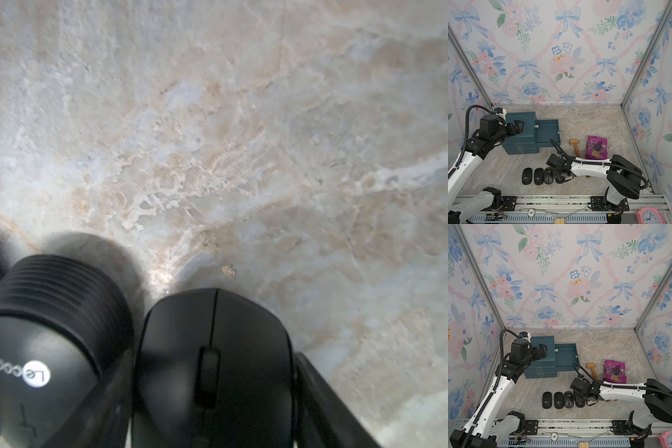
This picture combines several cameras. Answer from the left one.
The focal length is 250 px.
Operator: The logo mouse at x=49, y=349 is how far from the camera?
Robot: about 89 mm
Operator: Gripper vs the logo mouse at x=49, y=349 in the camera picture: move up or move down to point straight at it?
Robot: up
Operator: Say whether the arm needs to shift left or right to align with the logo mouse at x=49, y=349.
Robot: left
